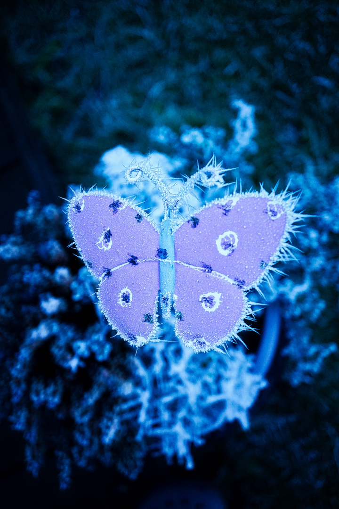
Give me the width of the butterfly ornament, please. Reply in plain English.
It's about 8 cm across.
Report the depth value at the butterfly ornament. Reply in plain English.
I'd say 17 cm.
